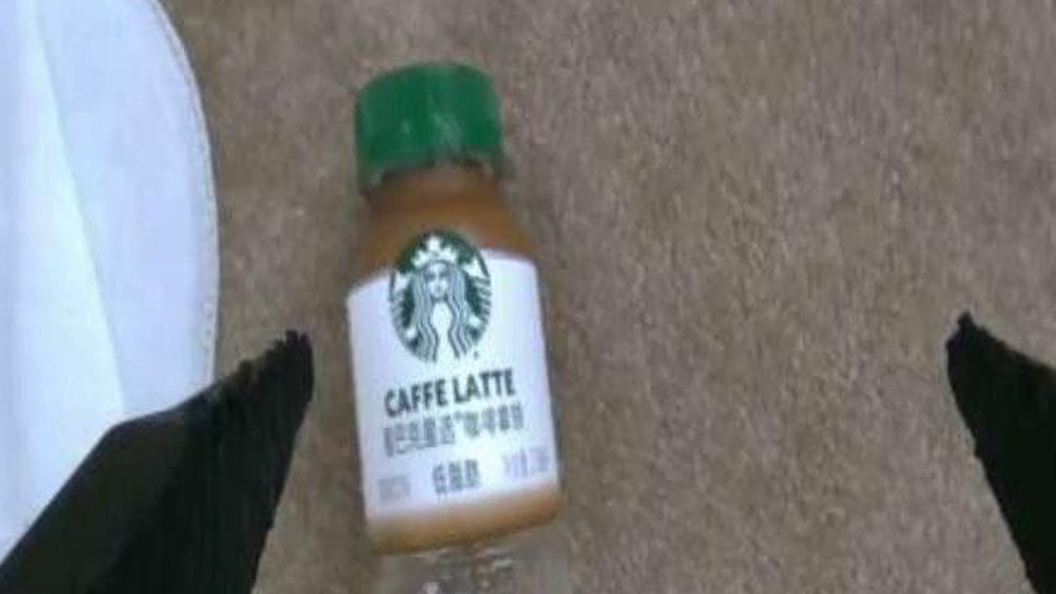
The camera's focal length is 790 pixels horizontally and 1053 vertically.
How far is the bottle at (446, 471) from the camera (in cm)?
20.1
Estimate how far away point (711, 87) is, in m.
0.24
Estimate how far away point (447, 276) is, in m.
0.19
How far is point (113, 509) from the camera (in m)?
0.08
